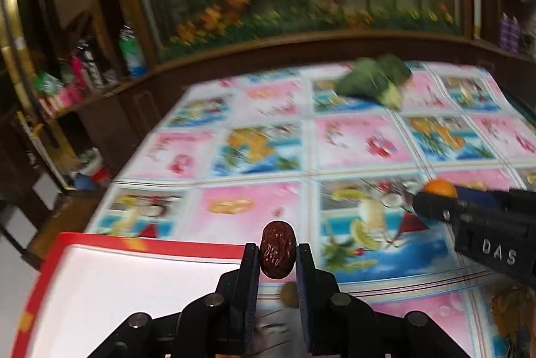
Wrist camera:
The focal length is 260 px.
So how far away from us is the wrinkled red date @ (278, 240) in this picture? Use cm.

11.7 centimeters

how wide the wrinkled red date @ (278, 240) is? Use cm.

1.6 centimeters

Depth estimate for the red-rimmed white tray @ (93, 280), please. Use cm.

21.3 centimeters

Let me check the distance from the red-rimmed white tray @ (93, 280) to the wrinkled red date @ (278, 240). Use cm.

24.0 centimeters

